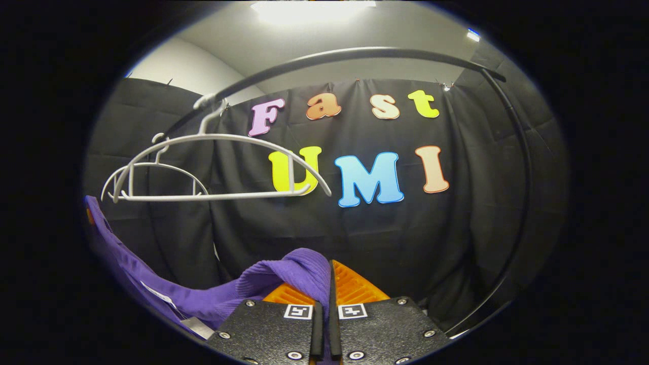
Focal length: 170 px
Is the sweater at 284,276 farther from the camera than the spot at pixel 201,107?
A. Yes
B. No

B

